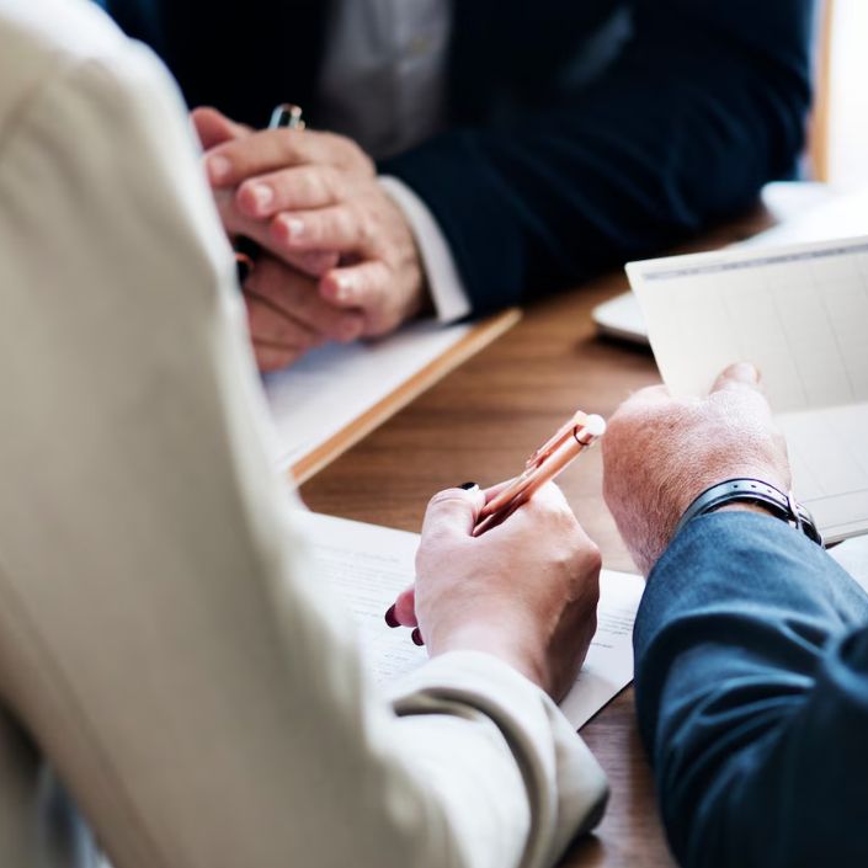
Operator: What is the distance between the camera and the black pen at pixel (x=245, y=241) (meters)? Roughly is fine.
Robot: 1.4 metres
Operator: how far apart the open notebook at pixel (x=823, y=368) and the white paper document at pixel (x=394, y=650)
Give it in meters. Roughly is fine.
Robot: 0.3 metres
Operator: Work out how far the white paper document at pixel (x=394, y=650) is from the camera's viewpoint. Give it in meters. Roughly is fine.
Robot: 1.0 metres
